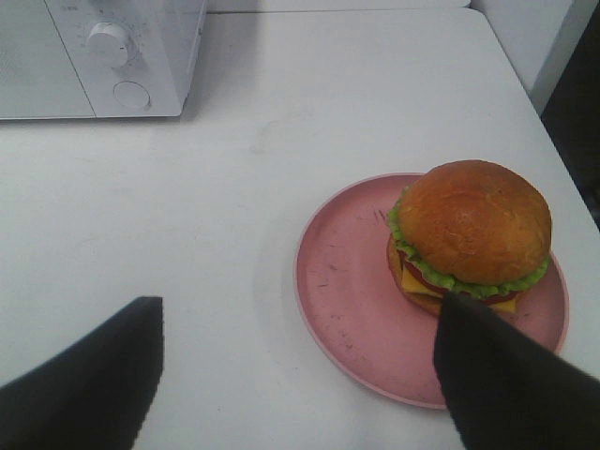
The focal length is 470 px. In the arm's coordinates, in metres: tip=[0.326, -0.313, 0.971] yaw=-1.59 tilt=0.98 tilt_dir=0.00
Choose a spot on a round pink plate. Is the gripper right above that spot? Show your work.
Round pink plate: at (341, 282)
Spot straight below the gripper: below the image
Offset right in the image ≈ 0.037 m
Offset up in the image ≈ 0.130 m
Image right, in the arm's axes = (cos(yaw), sin(yaw)) = (cos(-1.59), sin(-1.59)) = (-0.019, -1.000)
Image up, in the arm's axes = (-sin(yaw), cos(yaw)) = (1.000, -0.019)
Move = offset right × image right + offset up × image up = 0.037 × (-0.019, -1.000) + 0.130 × (1.000, -0.019) = (0.129, -0.039) m
New position = tip + move = (0.326, -0.313) + (0.129, -0.039) = (0.455, -0.352) m
Distance to move = √(0.129² + (-0.039)²) = 0.135 m
Lined up (within 0.02 m)? 0.135 ≥ 0.02, so no
